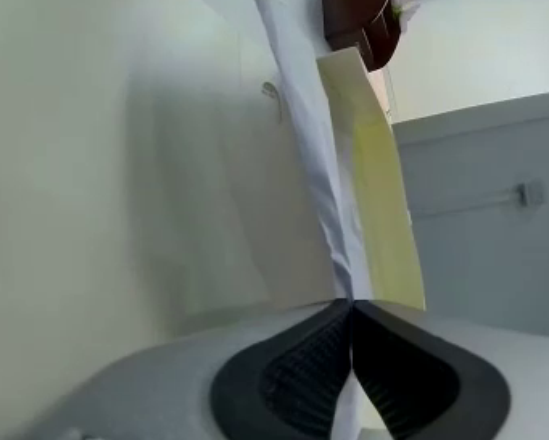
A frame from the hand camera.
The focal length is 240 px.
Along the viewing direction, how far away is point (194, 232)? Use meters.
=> 0.103 meters or so.
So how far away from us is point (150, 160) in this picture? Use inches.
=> It's roughly 3.6 inches from the lens.
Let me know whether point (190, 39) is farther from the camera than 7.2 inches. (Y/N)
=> N
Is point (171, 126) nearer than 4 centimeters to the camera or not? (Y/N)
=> N
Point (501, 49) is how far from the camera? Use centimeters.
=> About 68.7 centimeters from the camera.
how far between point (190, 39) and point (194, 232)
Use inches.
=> It's about 3.6 inches.
